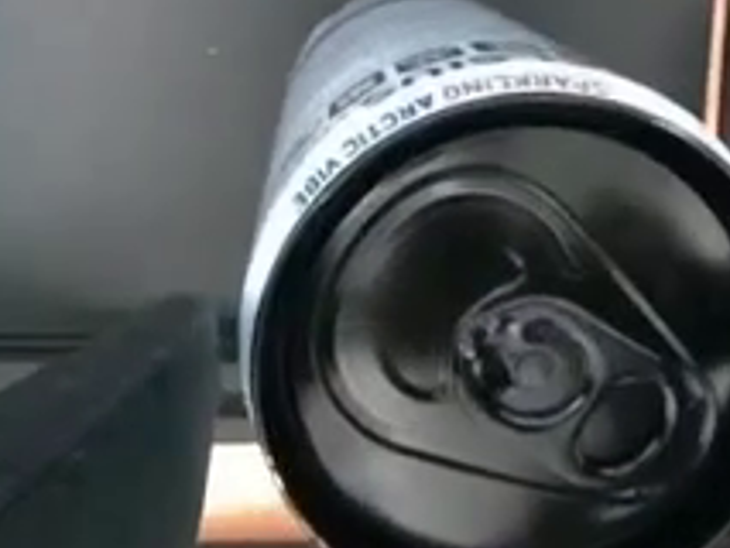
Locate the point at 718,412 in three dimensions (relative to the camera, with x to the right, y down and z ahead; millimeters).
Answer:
(38, 15, 121)

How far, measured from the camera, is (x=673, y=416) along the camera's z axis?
119mm

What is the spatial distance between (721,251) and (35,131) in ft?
0.610

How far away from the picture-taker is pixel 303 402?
11.6 centimetres

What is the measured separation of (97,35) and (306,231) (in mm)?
164

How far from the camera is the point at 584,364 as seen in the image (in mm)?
117

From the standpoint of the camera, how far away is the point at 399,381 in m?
0.117

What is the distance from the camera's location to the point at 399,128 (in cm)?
10.5

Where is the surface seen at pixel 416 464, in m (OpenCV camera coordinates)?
(0.006, 0.020, 0.118)

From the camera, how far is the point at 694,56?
260mm

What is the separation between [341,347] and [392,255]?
1.1 centimetres

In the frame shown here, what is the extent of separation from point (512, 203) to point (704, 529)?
41 mm

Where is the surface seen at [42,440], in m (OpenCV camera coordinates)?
(-0.022, 0.011, 0.079)

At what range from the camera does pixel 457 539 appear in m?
0.119

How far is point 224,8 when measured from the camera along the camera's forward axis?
25.3cm

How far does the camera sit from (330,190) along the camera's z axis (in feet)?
0.350
